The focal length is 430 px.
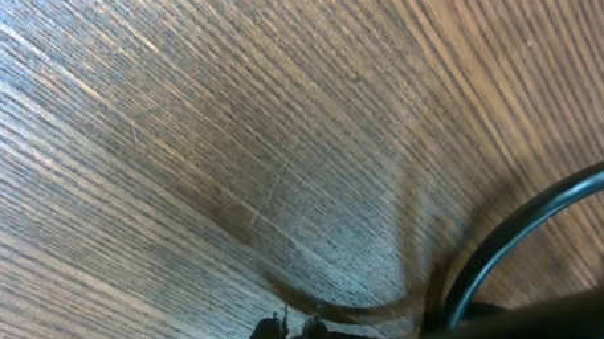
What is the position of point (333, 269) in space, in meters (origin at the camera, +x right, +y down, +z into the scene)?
(0.009, 0.028, 0.119)

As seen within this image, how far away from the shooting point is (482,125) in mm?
118

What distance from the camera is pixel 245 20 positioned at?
9.1 cm

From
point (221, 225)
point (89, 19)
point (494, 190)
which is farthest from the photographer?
point (494, 190)

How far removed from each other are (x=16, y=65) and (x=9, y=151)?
0.017 meters

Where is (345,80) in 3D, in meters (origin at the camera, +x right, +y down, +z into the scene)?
(0.010, -0.021, 0.102)

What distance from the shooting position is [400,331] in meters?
0.135

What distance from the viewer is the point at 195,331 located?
0.112m

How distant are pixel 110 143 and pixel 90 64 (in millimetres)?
16

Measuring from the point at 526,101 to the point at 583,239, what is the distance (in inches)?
2.40

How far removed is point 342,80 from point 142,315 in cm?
7.6

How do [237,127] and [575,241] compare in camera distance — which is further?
[575,241]

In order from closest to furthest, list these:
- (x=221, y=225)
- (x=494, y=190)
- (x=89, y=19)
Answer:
1. (x=89, y=19)
2. (x=221, y=225)
3. (x=494, y=190)

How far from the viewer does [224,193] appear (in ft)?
0.334

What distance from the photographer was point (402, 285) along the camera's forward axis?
128 mm

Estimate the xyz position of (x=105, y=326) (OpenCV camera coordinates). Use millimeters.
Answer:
(-49, 39, 104)

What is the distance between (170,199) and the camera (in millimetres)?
98

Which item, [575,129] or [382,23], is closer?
[382,23]

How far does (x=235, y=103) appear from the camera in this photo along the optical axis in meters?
0.096

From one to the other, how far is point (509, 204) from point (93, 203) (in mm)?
115

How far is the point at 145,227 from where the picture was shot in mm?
99

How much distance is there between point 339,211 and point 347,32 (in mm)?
44

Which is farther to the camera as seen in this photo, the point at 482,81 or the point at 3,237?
the point at 482,81
